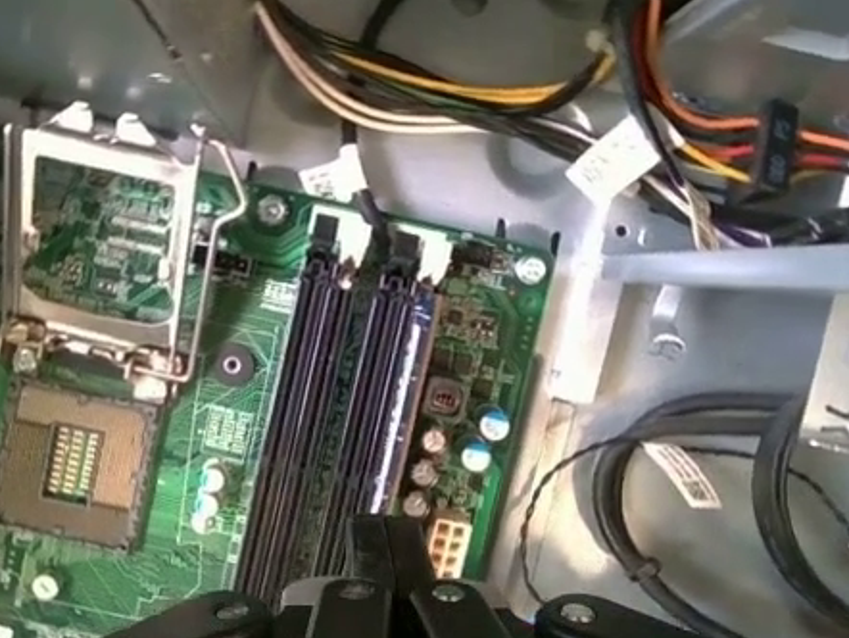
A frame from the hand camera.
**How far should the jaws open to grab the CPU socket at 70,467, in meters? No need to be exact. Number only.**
0.04

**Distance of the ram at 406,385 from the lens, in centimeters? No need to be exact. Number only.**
20

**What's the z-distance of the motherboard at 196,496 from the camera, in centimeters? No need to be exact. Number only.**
21

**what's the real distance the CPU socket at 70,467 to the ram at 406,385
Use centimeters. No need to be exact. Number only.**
10

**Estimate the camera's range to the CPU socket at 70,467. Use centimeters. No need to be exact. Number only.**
21

